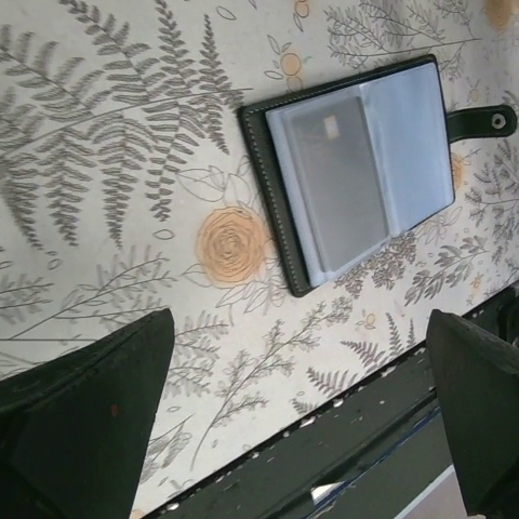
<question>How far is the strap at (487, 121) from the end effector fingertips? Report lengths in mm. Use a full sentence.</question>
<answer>From the end effector fingertips to the strap at (487, 121) it is 236mm.</answer>
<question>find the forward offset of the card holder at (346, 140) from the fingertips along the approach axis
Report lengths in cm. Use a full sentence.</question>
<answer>The approach depth from the fingertips to the card holder at (346, 140) is about 14cm.</answer>
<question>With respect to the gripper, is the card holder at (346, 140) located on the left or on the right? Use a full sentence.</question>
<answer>Aligning the TCP with the card holder at (346, 140) requires a shift to the right.</answer>
